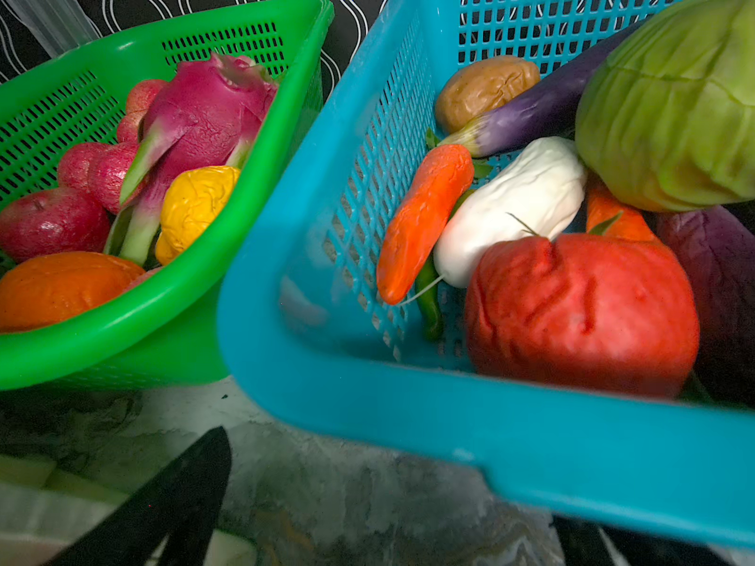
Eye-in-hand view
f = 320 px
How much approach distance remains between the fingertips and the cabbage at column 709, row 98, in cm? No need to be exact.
Approximately 6 cm.
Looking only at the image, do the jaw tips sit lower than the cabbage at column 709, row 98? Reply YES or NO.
YES.
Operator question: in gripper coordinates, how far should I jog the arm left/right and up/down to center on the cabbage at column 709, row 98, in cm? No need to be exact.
Move 11 cm right and 9 cm up.
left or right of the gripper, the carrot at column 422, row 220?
Should be right.
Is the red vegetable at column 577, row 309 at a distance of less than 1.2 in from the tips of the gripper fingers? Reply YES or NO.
NO.
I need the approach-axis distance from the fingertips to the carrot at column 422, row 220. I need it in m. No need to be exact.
Something like 0.08 m.
